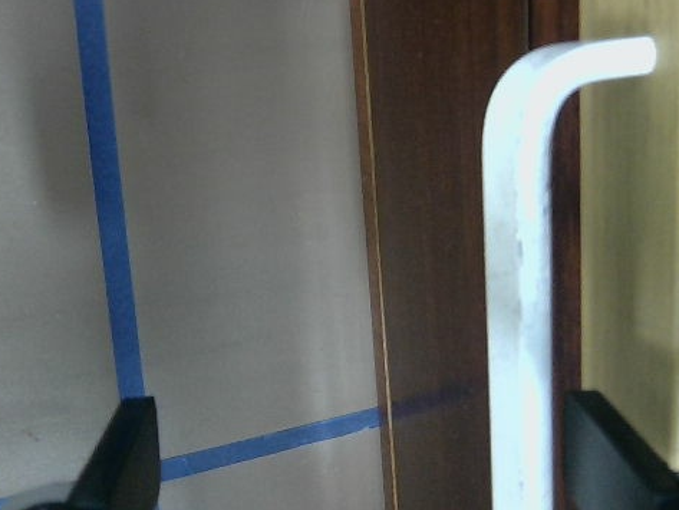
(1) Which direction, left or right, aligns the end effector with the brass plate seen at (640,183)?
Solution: right
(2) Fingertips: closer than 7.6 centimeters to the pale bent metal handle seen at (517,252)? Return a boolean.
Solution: true
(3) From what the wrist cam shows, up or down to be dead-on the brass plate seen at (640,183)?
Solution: up
